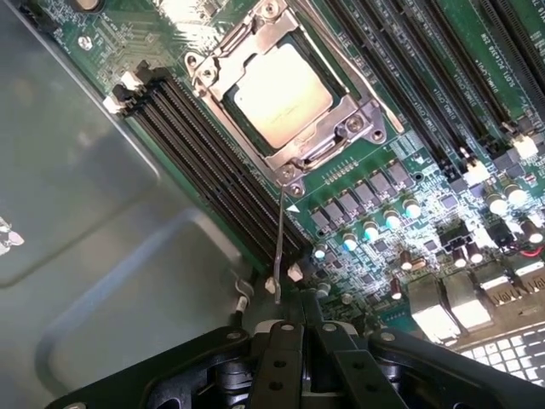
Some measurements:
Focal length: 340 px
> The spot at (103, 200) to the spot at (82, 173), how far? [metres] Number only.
0.018
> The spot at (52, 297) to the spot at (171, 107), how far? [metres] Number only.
0.117
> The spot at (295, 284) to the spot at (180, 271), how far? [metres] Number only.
0.080
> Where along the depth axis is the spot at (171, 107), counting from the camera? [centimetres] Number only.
19.5
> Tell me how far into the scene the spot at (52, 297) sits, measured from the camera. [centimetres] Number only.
13.3
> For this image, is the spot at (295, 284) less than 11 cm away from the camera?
nope
